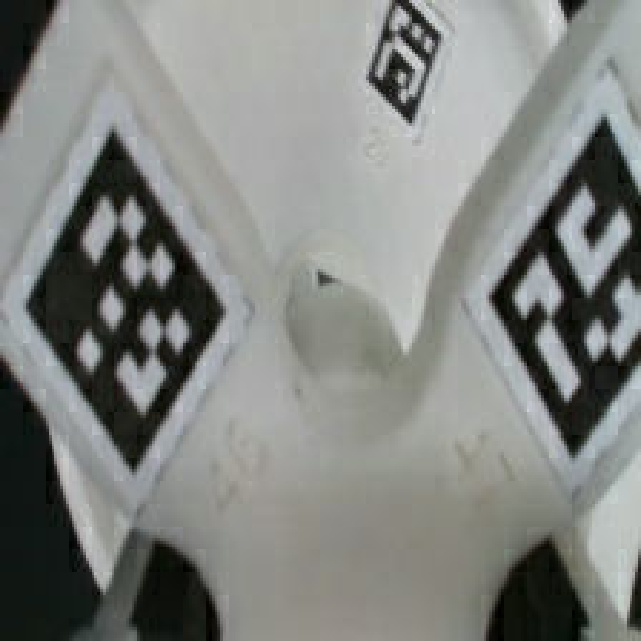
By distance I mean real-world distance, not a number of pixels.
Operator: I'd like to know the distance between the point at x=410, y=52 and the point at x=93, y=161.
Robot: 134 mm
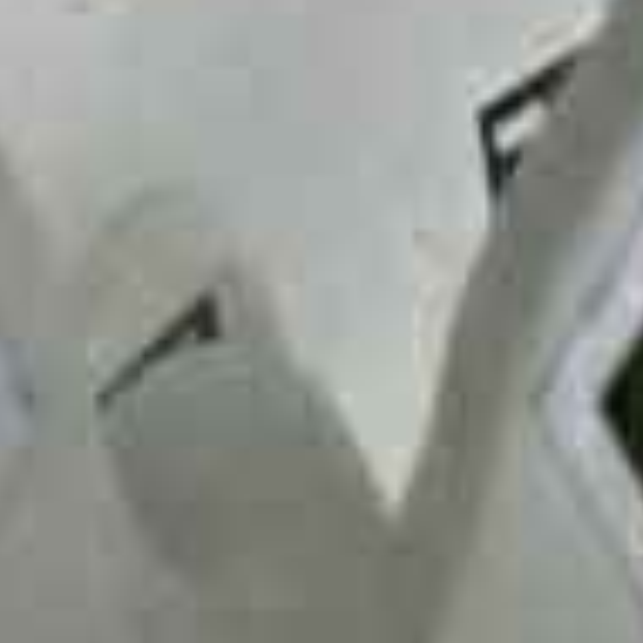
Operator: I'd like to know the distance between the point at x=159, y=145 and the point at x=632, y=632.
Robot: 115 mm
